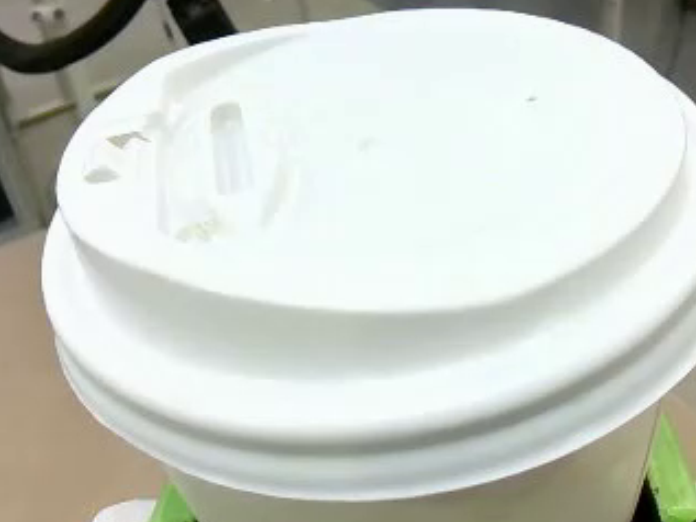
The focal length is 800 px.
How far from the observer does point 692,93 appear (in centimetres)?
257.0

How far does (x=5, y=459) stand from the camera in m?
0.624

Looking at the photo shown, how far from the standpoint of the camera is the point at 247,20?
11.119ft

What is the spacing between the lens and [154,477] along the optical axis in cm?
59.3

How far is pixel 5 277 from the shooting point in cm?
81.5

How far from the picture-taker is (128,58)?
127.68 inches

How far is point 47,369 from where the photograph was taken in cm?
70.0
